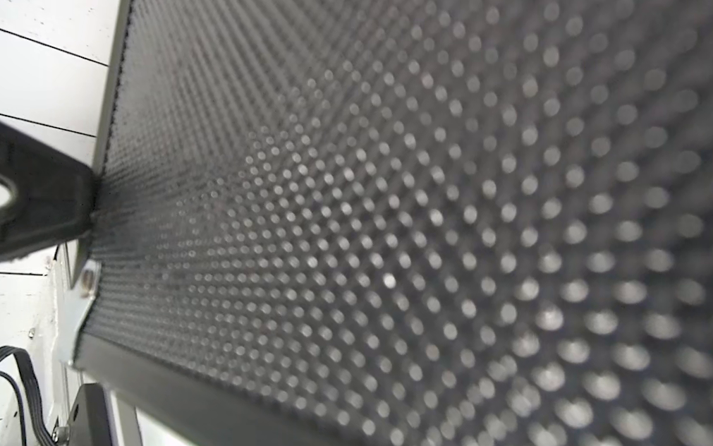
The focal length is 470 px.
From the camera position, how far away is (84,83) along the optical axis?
0.422 metres

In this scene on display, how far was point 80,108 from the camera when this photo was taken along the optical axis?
16.91 inches

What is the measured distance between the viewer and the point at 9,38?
15.21 inches

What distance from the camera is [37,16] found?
1.263 feet
